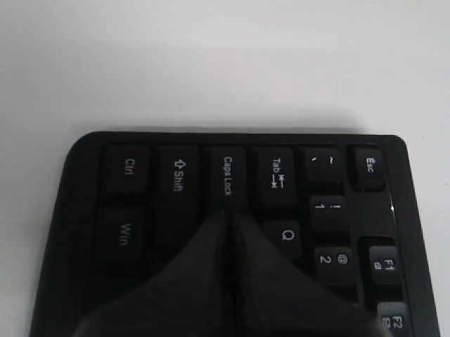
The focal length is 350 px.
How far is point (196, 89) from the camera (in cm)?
16.6
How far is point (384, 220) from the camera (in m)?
0.137
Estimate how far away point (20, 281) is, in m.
0.132
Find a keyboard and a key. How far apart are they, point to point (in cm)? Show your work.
Keyboard: at (330, 198), depth ≈ 13.4 cm
Key: at (227, 161), depth ≈ 13.5 cm
Difference in the image plane ≈ 4.2 cm
Depth difference = 13.5 - 13.4 = 0.1 cm
Straight-line distance = √(difference in the image plane² + depth difference²) = √(4.2² + 0.1²) = 4.2 cm
